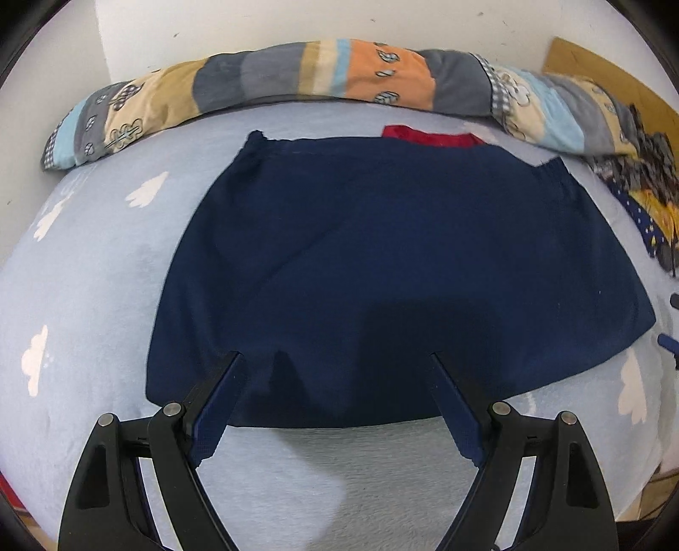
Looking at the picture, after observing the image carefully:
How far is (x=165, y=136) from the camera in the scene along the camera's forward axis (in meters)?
0.40

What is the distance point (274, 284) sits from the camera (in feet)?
0.59

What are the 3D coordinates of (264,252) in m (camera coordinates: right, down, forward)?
(-0.056, -0.024, 0.193)

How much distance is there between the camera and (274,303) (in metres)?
0.17

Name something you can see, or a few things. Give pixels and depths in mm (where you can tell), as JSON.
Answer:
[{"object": "brown board", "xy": [611, 71]}, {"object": "navy garment", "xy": [395, 271], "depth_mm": 179}, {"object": "long patchwork bolster", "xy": [322, 80], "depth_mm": 375}, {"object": "pale blue bed sheet", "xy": [94, 271]}, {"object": "white wall", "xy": [297, 21]}]

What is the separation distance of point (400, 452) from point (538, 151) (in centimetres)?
60.0

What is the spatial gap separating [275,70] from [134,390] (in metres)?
0.53

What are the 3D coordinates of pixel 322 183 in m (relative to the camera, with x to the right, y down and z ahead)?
(-0.014, -0.098, 0.239)

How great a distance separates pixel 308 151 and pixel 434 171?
0.14m

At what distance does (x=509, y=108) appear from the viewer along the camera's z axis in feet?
1.12

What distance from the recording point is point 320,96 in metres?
0.41

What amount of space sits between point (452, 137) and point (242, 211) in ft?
1.04

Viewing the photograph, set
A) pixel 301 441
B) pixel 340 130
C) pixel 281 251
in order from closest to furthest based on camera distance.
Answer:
1. pixel 301 441
2. pixel 281 251
3. pixel 340 130

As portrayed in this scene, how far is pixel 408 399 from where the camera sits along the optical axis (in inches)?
5.47

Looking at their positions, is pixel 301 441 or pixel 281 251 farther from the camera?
pixel 281 251

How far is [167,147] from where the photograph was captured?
1.182ft

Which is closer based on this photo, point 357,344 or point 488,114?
point 357,344

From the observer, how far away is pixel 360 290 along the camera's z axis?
17.4 centimetres
